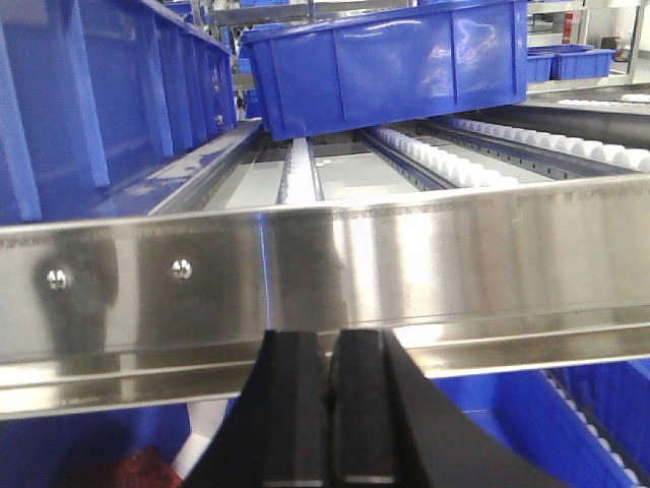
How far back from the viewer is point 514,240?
239 mm

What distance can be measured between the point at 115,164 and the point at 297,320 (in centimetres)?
22.1

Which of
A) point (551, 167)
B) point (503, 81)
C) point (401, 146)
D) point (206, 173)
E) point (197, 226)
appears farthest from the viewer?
point (503, 81)

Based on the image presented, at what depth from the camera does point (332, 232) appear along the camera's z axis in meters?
0.231

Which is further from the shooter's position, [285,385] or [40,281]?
[40,281]

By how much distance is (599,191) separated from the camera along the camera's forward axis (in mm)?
231

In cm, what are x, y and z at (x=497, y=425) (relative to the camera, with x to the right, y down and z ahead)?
(29.8, 34.0, 87.2)

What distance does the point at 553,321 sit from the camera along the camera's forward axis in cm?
25.2

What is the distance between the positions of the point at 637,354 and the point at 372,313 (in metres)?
0.139

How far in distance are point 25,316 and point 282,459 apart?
0.676 feet

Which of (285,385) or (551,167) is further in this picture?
(551,167)

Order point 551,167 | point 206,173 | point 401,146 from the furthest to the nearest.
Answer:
point 401,146 > point 551,167 > point 206,173

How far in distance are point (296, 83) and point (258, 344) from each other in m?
0.648

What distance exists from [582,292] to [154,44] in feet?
1.422

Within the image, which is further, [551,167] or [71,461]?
[71,461]

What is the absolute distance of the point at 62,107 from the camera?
0.300 metres

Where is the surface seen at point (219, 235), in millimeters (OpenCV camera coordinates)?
(-47, 3, 227)

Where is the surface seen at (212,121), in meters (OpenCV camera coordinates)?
(-0.189, -0.181, 0.851)

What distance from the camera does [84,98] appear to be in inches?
12.58

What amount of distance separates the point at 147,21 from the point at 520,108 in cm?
56.7

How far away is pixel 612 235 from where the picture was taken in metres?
0.240

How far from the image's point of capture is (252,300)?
23.5 centimetres

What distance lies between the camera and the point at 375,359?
0.325 feet
